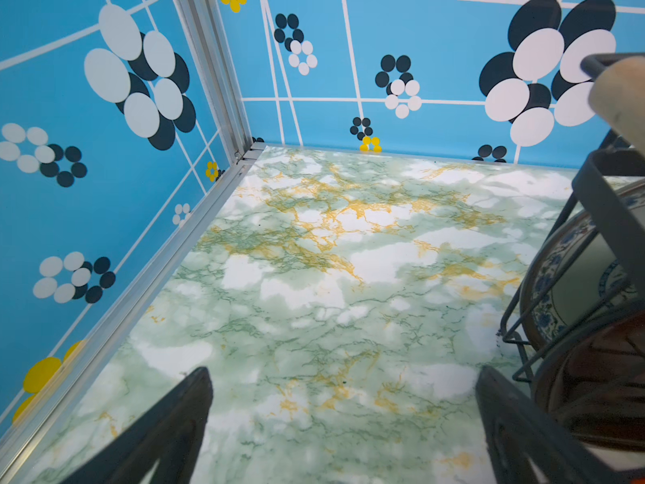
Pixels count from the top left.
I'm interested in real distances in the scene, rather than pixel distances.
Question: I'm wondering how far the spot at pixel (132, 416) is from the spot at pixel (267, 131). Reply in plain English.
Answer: Between the spot at pixel (267, 131) and the spot at pixel (132, 416), the distance is 40.6 cm.

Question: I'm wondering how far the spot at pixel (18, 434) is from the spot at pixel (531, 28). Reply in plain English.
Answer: Between the spot at pixel (531, 28) and the spot at pixel (18, 434), the distance is 62.9 cm.

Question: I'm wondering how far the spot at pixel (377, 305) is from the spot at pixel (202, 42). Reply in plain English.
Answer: Between the spot at pixel (202, 42) and the spot at pixel (377, 305), the distance is 41.9 cm.

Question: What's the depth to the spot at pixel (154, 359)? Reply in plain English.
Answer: The spot at pixel (154, 359) is at a depth of 24.0 cm.

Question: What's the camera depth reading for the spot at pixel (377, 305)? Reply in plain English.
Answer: The estimated depth of the spot at pixel (377, 305) from the camera is 25.5 cm.

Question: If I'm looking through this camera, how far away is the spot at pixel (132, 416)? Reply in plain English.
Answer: The camera is separated from the spot at pixel (132, 416) by 21.5 cm.

